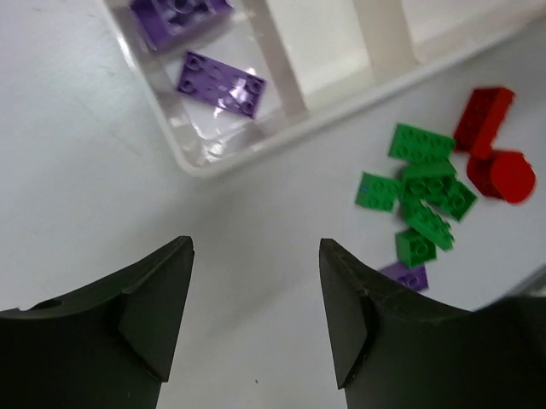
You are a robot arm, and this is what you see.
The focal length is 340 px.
Operator: Looking at this image, which object is farther from the gripper's fingertips: the purple brick seen at (x=165, y=20) or the long red lego seen at (x=486, y=111)?
Robot: the long red lego
Operator: Which side should the long white tray seen at (x=330, y=57) be moved toward, right or left in this photo, to come in line with the gripper?
Robot: left
Operator: Is the purple lego seen at (x=220, y=85) beyond a 0.062 m straight-line reach from the fingertips of the gripper? Reply YES or NO.
Robot: YES
